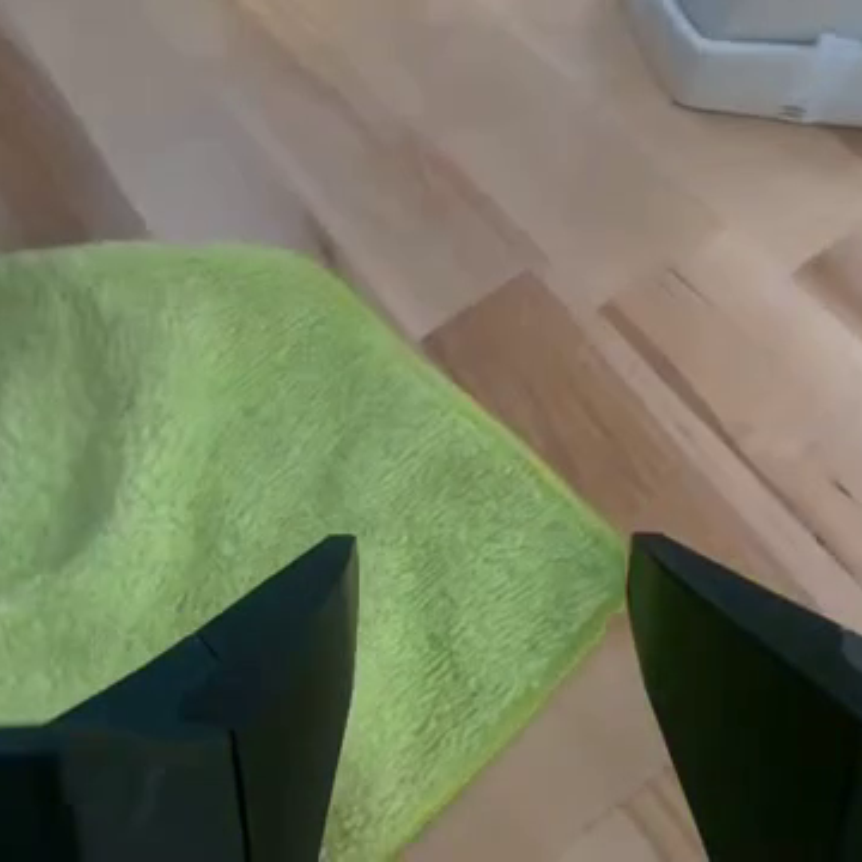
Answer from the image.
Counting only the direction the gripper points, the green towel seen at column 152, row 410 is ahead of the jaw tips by 9.4 centimetres.
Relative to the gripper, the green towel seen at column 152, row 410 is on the left.
